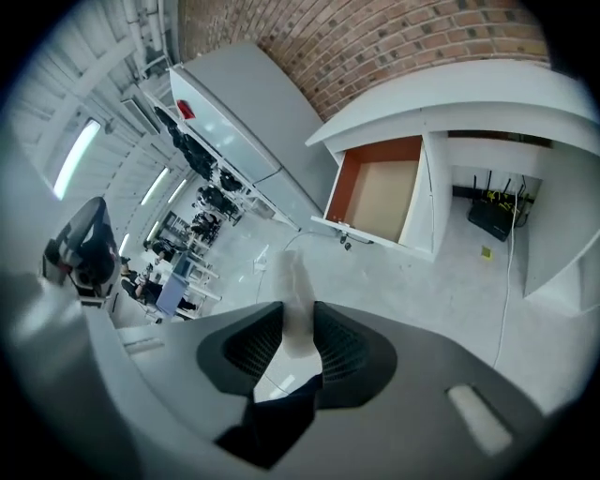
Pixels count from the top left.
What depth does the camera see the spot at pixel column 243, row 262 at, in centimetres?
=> 204.4 cm.
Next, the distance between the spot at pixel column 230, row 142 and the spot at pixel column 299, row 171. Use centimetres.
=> 45.9 cm.
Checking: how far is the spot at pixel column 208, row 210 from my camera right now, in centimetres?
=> 530.9 cm.
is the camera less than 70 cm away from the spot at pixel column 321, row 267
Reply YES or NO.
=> NO.
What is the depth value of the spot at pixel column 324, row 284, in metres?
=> 0.948 m.
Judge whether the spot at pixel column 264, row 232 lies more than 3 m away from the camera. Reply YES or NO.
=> NO.
